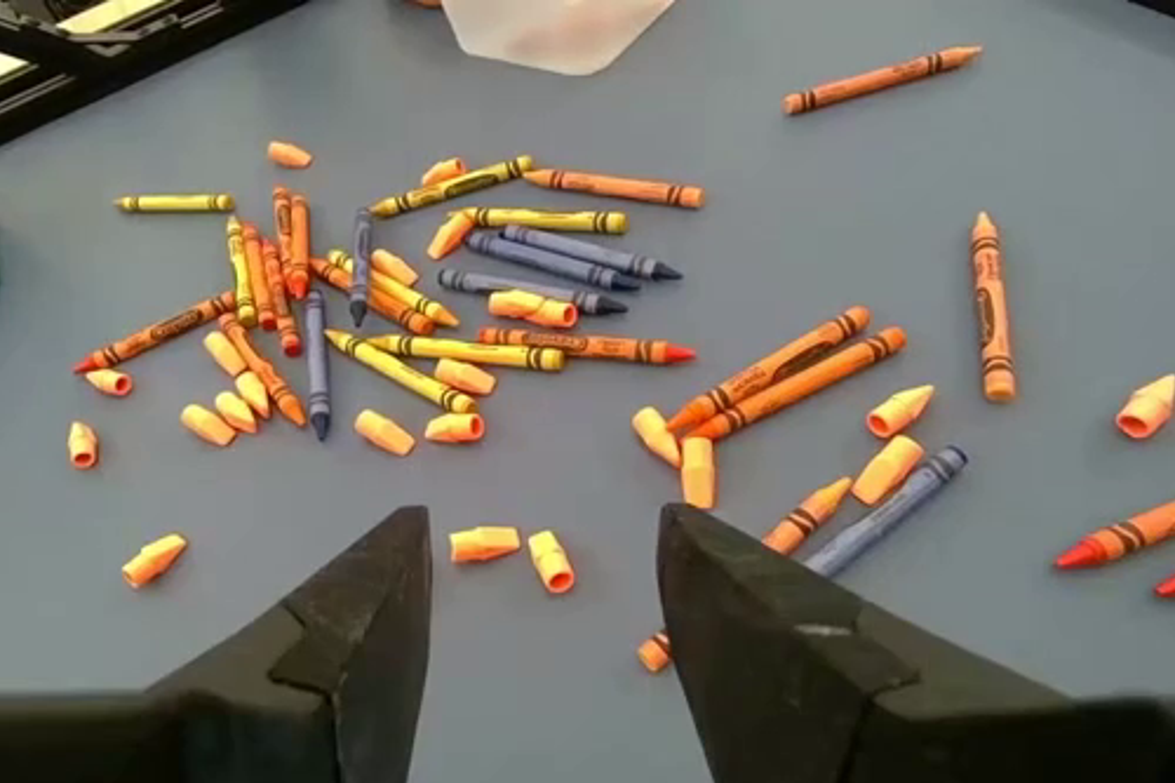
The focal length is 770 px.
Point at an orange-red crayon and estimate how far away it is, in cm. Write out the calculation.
Position in the image: (868, 351)
Edge pixels: (698, 437), (904, 334)
Size in pixels = sqrt((904 - 698)^2 + (437 - 334)^2) = 230 px
Actual size: about 8.7 cm
Distance from the camera = focal length * actual size / size in pixels = 770 * 8.7 / 230 = 29.1 cm
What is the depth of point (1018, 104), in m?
0.344
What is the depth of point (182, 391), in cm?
36.9
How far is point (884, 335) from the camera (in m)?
0.282
